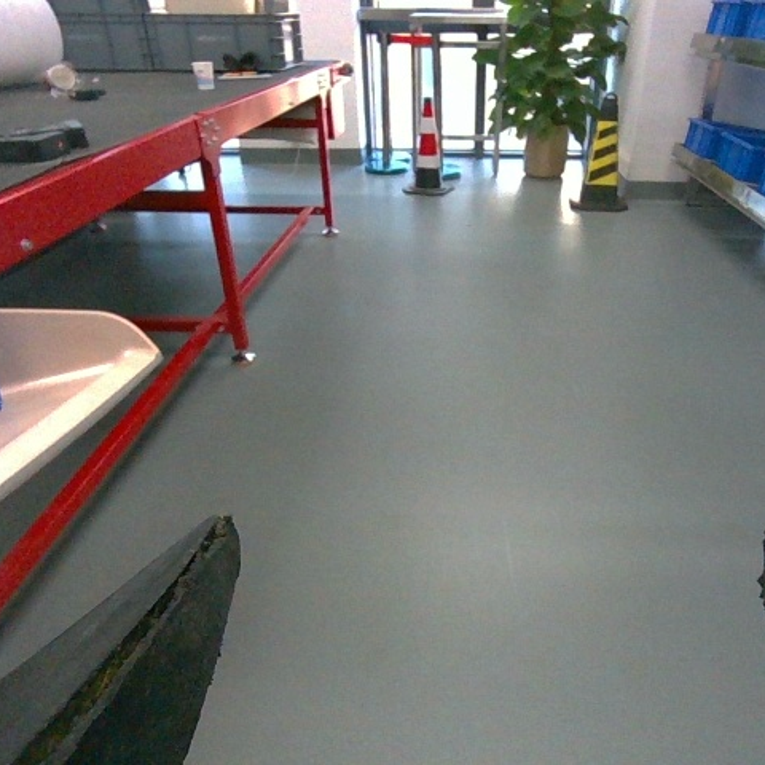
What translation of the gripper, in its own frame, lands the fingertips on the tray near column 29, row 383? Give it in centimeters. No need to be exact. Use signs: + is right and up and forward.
(-23, -9, 21)
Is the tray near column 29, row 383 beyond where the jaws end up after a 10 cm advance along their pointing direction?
Yes.
